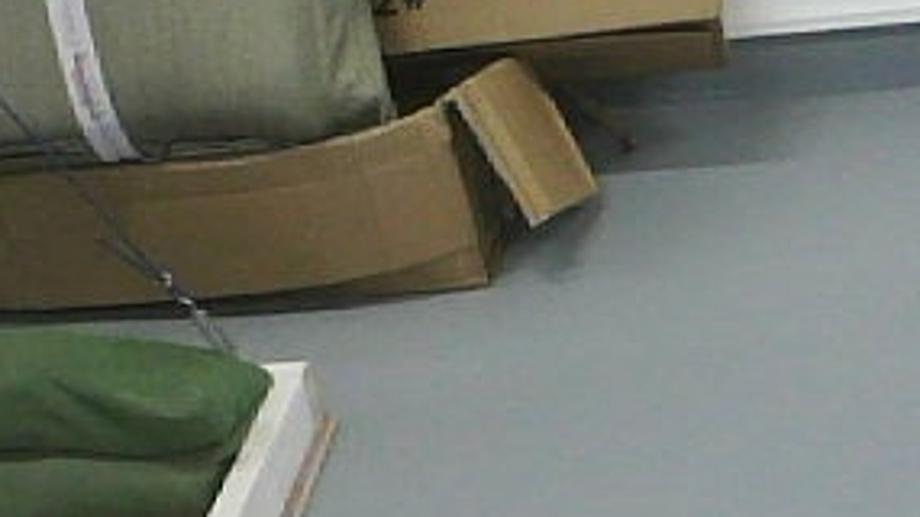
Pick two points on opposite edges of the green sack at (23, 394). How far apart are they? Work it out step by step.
Actual span ≈ 12.5 cm
Opposite edges: (22, 331), (25, 450)
Span in pixels = sqrt((25 - 22)^2 + (450 - 331)^2) = 119 px
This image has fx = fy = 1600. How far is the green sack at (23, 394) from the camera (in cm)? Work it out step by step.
Depth = focal length * actual span / span in pixels = 1600 * 12.5 / 119 = 168.1 cm
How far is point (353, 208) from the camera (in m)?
1.982
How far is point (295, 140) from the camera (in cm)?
193.9
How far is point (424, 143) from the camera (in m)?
1.967
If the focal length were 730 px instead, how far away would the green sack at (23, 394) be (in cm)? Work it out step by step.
Depth = focal length * actual span / span in pixels = 730 * 12.5 / 119 = 76.7 cm
